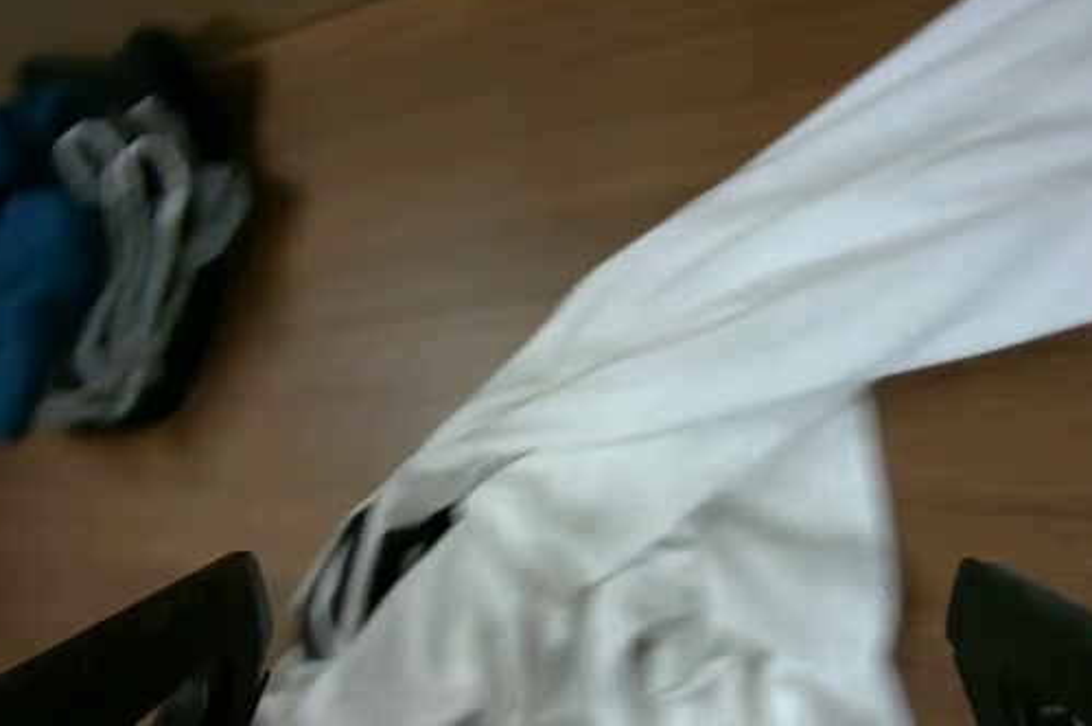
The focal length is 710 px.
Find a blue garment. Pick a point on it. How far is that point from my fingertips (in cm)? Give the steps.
Where the fingertips would meet: pixel (621, 591), depth: about 9.5 cm
Blue garment: pixel (20, 259), depth: about 39.5 cm
Ahead = object depth - fingertip depth = 39.5 - 9.5 = 30.0 cm
Right of the fingertips: about -33.8 cm
Down from the fingertips: about -7.5 cm
Distance = sqrt(ahead^2 + right^2 + down^2) = sqrt(30.0^2 + (-33.8)^2 + (-7.5)^2) = 45.8 cm
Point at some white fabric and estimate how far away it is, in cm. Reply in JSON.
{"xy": [1060, 171], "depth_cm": 26.7}
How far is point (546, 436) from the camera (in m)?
0.31
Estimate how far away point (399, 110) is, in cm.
45.4
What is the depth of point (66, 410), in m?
0.43
